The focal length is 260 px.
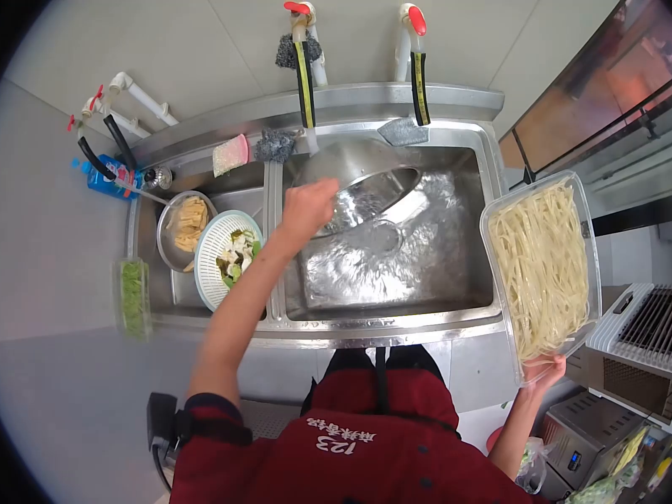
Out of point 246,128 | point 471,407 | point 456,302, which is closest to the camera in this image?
point 246,128

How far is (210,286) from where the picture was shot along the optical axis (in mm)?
740

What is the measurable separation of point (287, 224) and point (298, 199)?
0.039m

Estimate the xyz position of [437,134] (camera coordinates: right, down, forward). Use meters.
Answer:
(0.267, -0.319, 0.605)

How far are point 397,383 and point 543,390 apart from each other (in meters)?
0.281

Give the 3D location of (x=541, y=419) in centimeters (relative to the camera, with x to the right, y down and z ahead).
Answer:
(123.8, 105.4, 94.4)

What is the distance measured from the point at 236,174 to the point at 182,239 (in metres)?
0.289

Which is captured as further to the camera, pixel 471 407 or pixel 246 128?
pixel 471 407

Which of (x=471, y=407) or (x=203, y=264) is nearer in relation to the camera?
(x=203, y=264)

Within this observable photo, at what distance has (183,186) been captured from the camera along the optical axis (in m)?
0.761

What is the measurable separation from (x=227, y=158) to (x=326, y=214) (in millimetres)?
427

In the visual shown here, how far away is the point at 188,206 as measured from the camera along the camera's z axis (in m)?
0.787

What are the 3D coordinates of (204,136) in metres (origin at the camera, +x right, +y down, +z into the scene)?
(-0.384, -0.328, 0.616)

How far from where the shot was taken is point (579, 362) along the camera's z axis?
828 millimetres

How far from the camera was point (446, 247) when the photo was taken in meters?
0.714

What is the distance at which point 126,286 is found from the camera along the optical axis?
25.06 inches

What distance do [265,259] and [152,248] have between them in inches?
28.50

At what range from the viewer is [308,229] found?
35.2cm

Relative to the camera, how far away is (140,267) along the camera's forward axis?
0.623 m

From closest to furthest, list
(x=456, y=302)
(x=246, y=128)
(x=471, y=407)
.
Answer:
1. (x=246, y=128)
2. (x=456, y=302)
3. (x=471, y=407)

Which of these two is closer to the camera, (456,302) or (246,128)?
(246,128)

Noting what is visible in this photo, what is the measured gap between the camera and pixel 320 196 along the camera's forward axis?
340mm

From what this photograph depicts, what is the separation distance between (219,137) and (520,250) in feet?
2.451
